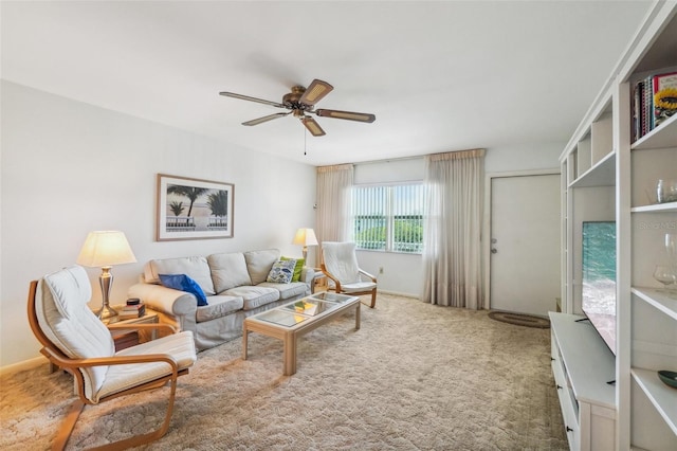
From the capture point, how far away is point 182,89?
2535mm

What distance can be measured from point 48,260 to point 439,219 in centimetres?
472

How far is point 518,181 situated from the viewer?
4.15 meters

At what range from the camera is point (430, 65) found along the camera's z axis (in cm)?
210

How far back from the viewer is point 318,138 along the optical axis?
389cm

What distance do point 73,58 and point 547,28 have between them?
10.4 feet

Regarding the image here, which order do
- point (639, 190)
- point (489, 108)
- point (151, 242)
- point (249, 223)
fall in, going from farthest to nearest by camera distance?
point (249, 223), point (151, 242), point (489, 108), point (639, 190)

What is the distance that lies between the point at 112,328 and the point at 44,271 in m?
1.07

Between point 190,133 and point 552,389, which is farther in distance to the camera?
point 190,133

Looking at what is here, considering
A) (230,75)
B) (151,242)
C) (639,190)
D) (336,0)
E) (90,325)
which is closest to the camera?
(639,190)

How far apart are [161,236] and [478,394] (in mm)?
3605

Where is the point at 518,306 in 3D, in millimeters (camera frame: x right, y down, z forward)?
(2601, 1167, 4141)

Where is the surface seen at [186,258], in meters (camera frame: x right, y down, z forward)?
(-1.81, 0.40, 3.42)

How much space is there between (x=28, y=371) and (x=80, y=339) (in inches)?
57.6

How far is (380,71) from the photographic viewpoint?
2197mm

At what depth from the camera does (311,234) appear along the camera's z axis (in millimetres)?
5020

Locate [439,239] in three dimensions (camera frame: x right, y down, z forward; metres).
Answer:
(1.61, 0.23, 4.58)

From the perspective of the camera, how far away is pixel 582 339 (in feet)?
6.41

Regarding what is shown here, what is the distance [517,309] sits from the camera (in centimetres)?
414

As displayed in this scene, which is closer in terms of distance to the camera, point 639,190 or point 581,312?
point 639,190

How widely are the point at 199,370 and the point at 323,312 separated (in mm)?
1181

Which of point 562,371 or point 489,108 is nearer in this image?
point 562,371

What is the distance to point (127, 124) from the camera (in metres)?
3.13
